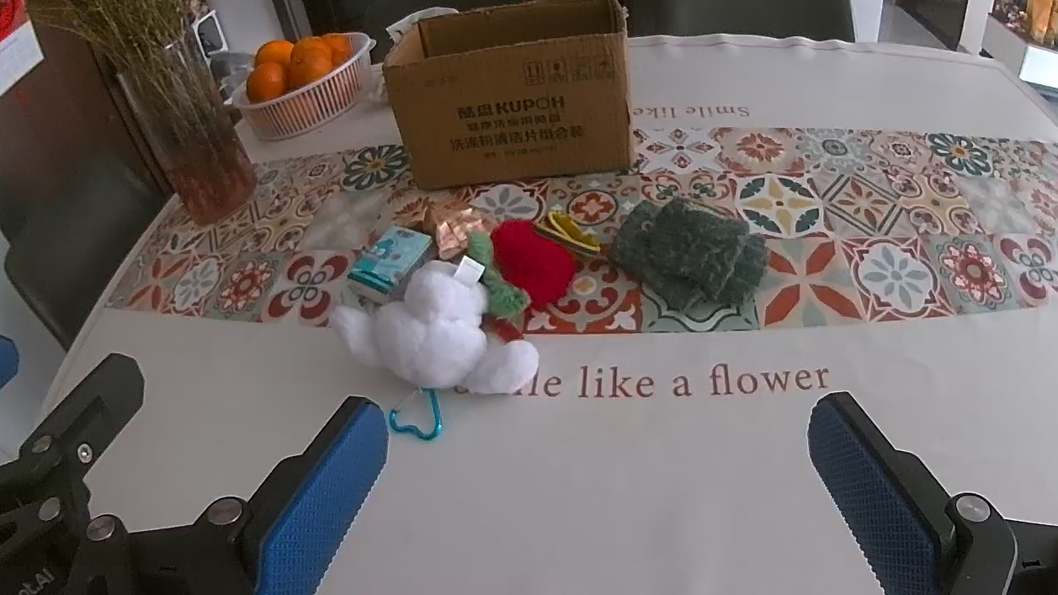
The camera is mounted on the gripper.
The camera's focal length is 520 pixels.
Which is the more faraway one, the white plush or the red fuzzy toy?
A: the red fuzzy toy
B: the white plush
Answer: A
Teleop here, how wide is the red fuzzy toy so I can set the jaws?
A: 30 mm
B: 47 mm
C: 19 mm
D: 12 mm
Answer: B
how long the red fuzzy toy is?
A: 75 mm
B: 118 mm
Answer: A
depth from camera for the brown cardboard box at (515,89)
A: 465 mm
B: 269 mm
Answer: A
